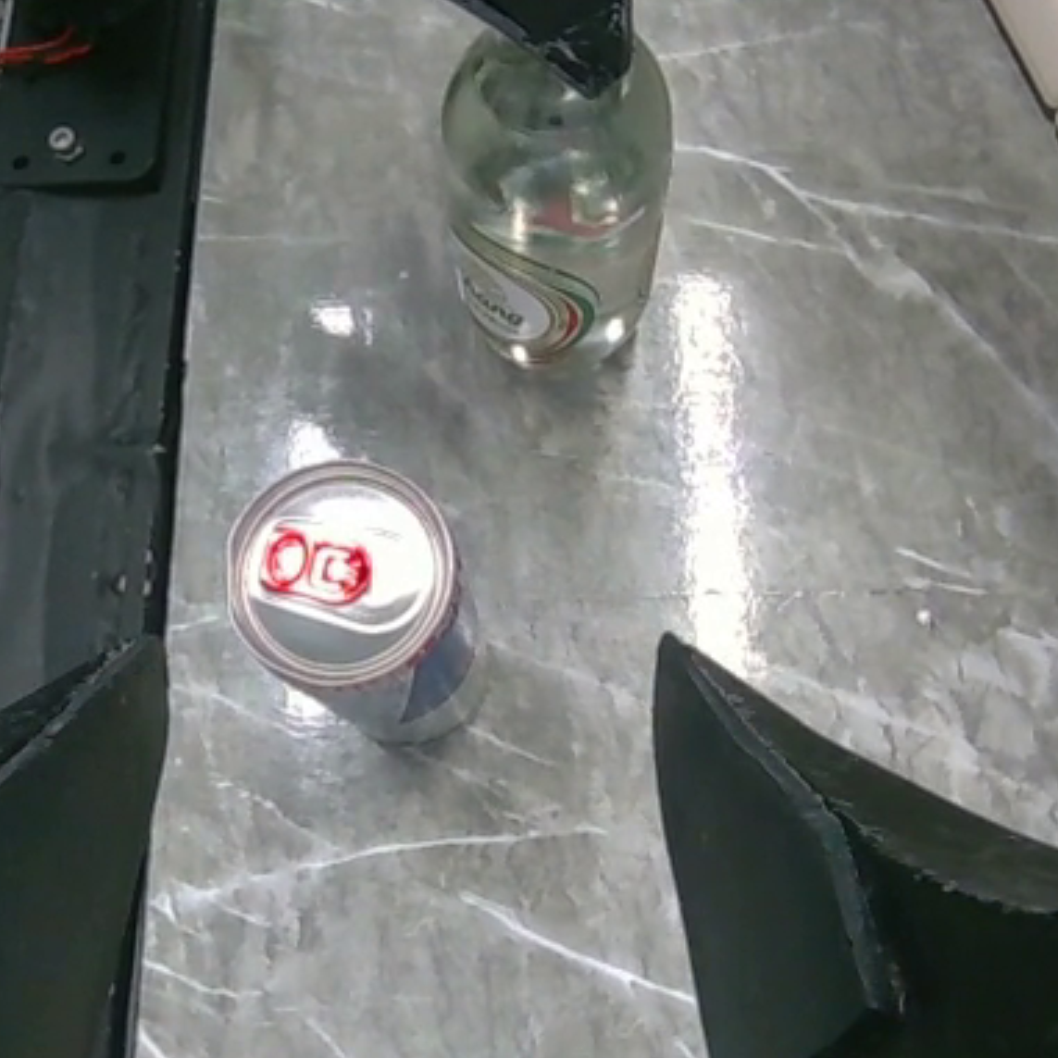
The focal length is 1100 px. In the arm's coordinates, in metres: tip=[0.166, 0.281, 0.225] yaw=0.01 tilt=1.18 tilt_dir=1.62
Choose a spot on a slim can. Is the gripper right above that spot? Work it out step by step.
Slim can: at (345, 598)
Going straight down, the gripper lands at: (496, 786)
Error right in the picture ≈ -0.024 m
Error up in the picture ≈ 0.030 m
Picture right, in the arm's axes = (cos(yaw), sin(yaw)) = (cos(0.01), sin(0.01)) = (1.000, 0.010)
Picture up, in the arm's axes = (-sin(yaw), cos(yaw)) = (-0.010, 1.000)
Move = error right × picture right + error up × picture up = -0.024 × (1.000, 0.010) + 0.030 × (-0.010, 1.000) = (-0.024, 0.030) m
New position = tip + move = (0.166, 0.281) + (-0.024, 0.030) = (0.142, 0.311) m
Length of the move = √((-0.024)² + 0.030²) = 0.038 m
Lined up (within 0.02 m)? 0.038 ≥ 0.02, so no
